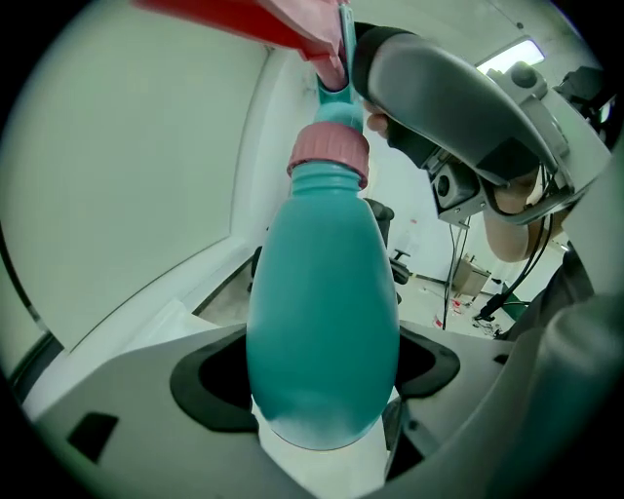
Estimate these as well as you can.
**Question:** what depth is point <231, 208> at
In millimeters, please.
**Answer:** 1468 mm

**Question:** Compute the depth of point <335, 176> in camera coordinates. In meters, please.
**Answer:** 0.072 m

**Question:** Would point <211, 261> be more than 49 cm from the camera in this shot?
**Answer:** Yes

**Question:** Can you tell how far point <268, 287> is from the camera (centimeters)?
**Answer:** 6.4 cm

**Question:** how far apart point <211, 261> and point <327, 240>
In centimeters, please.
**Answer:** 143.2 cm

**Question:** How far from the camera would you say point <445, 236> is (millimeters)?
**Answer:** 2287 mm

